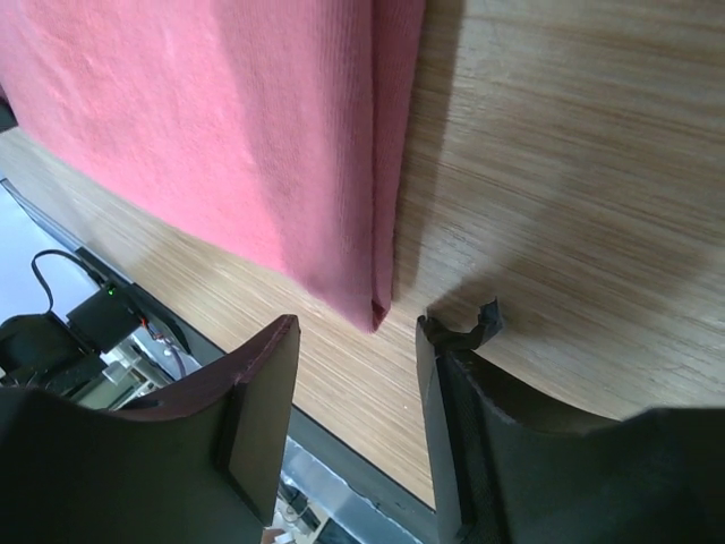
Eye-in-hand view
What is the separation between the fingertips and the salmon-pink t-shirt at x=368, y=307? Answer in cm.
0.9cm
